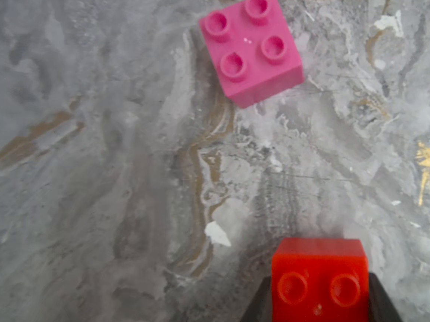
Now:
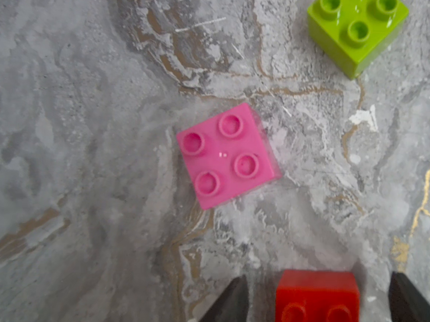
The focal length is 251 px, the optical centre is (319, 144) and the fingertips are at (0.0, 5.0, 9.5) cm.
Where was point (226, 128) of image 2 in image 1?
[252, 9]
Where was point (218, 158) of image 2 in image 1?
[243, 42]
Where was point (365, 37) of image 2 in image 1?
out of view
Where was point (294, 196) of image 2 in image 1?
[317, 100]
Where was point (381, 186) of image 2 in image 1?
[407, 92]
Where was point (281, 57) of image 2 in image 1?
out of view
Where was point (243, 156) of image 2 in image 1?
[271, 37]
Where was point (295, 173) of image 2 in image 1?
[318, 78]
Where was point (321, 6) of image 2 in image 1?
out of view
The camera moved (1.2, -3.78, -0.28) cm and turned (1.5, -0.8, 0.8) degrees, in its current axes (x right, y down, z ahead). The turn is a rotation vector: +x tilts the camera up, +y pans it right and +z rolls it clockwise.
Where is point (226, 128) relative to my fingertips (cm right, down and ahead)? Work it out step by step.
Same point in image 1: (252, 9)
Lens distortion: small
Without the rotation = (252, 9) rotated by (-1.5, 0.8, -0.8) degrees = (255, 19)
Shift in y = 19 - 128 = -109 px
Pixels from centre = 19 - 144 = -125 px
Depth = (focal length * move down - pixels from centre * move ahead) / shift = (251 * (-3.78) - (-125) * (-0.28)) / (-109) = (-948.78 - 35) / (-109) = -983.78 / (-109) = 9.0 cm
Right of the camera = (x - centre x) * depth / focal length = (226 - 319) * 9.0 / 251 = -3.3 cm
Down from the camera = (y - centre y) * depth / focal length = (128 - 144) * 9.0 / 251 = -0.6 cm
From the fingertips = (right, down, depth) - fingertips = (-3.3, -0.6, 9.0) - (0.0, 5.0, 9.5) = (-3.3, -5.6, -0.5) cm
Would closing now pinch that exact spot? no
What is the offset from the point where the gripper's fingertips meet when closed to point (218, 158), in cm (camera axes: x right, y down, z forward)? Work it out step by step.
Same point in image 1: (243, 42)
Lens distortion: small
Without the rotation = (243, 42) rotated by (-1.5, 0.8, -0.8) degrees = (246, 51)
Shift in y = 51 - 158 = -107 px
Pixels from centre = 51 - 144 = -93 px
Depth = (focal length * move down - pixels from centre * move ahead) / shift = (251 * (-3.78) - (-93) * (-0.28)) / (-107) = (-948.78 - 26.04) / (-107) = -974.82 / (-107) = 9.1 cm
Right of the camera = (x - centre x) * depth / focal length = (218 - 319) * 9.1 / 251 = -3.7 cm
Down from the camera = (y - centre y) * depth / focal length = (158 - 144) * 9.1 / 251 = 0.5 cm
From the fingertips = (right, down, depth) - fingertips = (-3.7, 0.5, 9.1) - (0.0, 5.0, 9.5) = (-3.7, -4.5, -0.4) cm
Would closing now pinch that exact spot? no
